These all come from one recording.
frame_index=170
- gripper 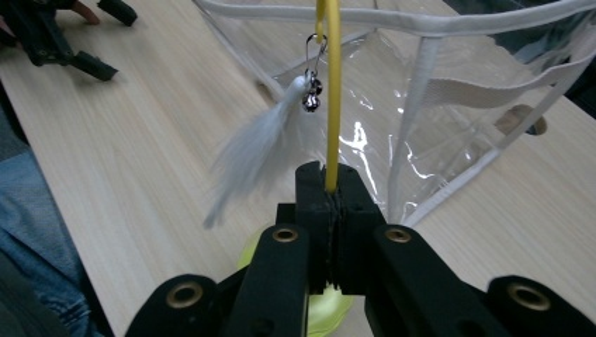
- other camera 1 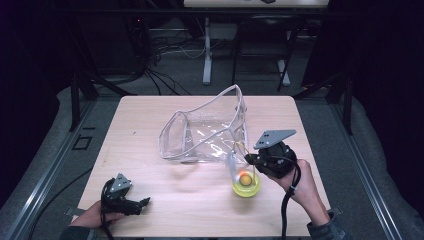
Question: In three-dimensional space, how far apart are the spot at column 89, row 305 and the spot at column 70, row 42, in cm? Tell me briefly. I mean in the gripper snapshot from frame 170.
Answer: It comes to 31.5 cm.

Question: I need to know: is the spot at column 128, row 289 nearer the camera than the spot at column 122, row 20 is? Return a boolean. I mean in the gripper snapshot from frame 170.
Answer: true

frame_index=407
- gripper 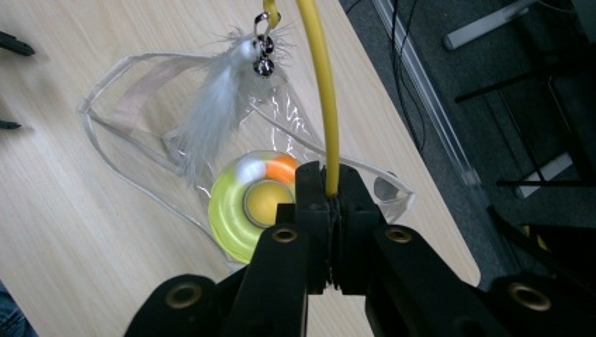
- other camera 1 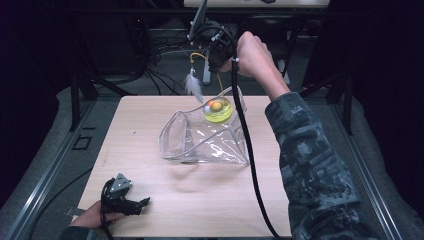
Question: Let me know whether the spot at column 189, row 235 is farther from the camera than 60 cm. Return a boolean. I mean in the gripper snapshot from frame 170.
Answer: false

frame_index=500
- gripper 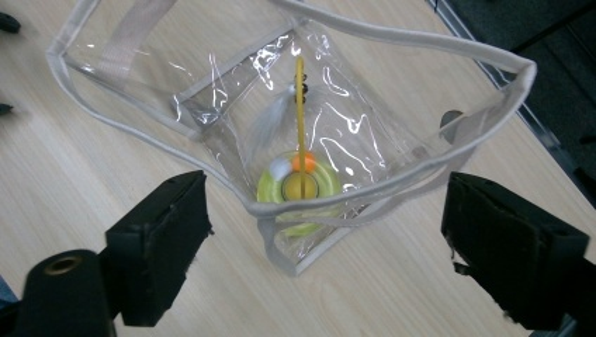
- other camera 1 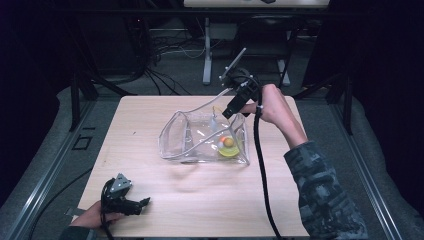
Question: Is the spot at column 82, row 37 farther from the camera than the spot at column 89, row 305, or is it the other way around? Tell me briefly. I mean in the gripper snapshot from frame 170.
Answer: The spot at column 82, row 37 is further.

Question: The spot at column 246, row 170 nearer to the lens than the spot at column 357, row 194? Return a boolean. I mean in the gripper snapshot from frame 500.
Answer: false

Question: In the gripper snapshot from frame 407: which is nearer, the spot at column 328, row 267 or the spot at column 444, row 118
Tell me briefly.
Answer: The spot at column 328, row 267, it seems.

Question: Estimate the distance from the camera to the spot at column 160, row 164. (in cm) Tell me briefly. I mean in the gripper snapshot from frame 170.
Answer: Looks like 31.9 cm.

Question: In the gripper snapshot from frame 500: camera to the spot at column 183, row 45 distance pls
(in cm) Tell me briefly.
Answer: Its depth is about 36.7 cm.

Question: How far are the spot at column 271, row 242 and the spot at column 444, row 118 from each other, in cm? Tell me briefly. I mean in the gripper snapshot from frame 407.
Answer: Somewhere around 142.5 cm.

